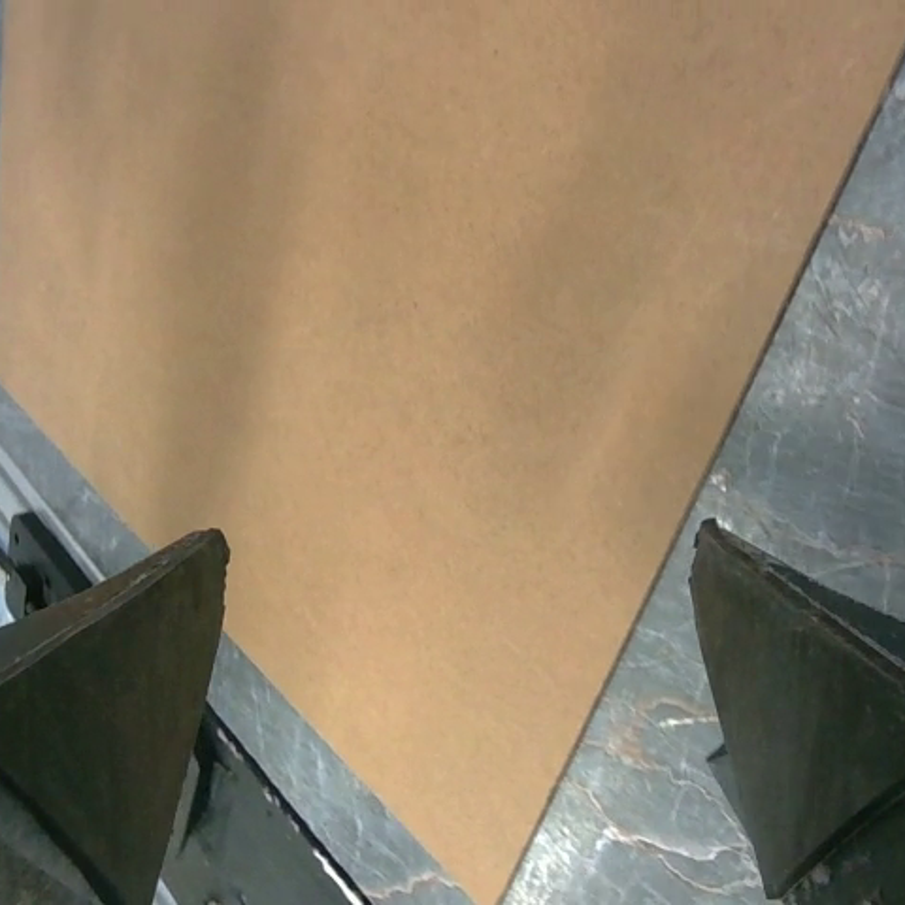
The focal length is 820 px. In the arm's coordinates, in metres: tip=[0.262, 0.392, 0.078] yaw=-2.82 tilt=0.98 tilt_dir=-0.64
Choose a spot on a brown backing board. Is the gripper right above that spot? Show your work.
Brown backing board: at (406, 234)
Where the gripper would land: (635, 494)
Error right in the image ≈ -0.075 m
Error up in the image ≈ 0.068 m
Image right, in the arm's axes = (cos(yaw), sin(yaw)) = (cos(-2.82), sin(-2.82)) = (-0.949, -0.316)
Image up, in the arm's axes = (-sin(yaw), cos(yaw)) = (0.316, -0.949)
Move = error right * image right + error up * image up = -0.075 * (-0.949, -0.316) + 0.068 * (0.316, -0.949) = (0.093, -0.041) m
Target = tip + move = (0.262, 0.392) + (0.093, -0.041) = (0.355, 0.351) m
Length of the move = sqrt(0.093^2 + (-0.041)^2) = 0.102 m
Lined up (within 0.02 m)? 0.102 >= 0.02, so no
